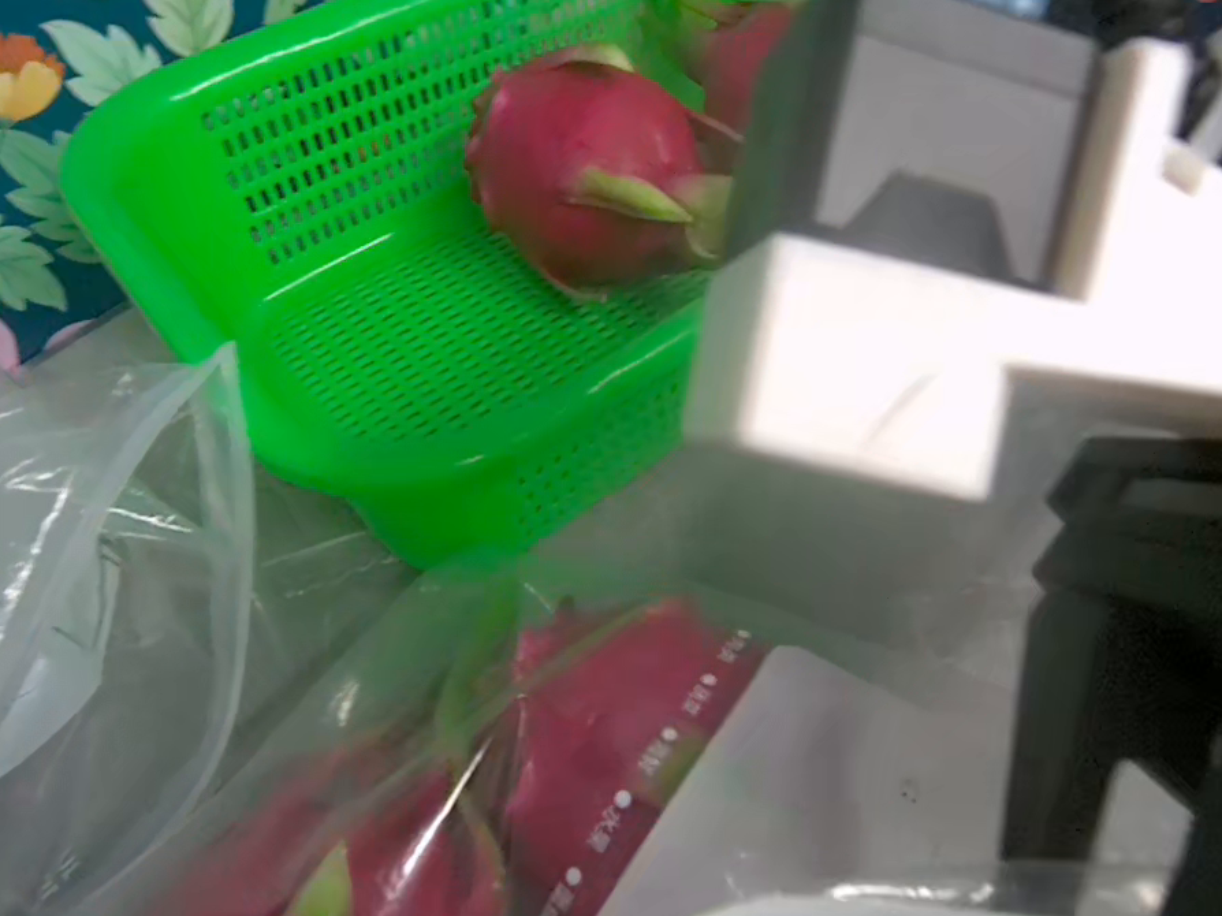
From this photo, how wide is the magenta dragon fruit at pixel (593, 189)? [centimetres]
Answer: 10 centimetres
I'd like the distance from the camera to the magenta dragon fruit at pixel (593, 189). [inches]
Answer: 15 inches
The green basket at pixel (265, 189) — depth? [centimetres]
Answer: 42 centimetres
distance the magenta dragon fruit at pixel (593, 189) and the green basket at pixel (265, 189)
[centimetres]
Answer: 16 centimetres
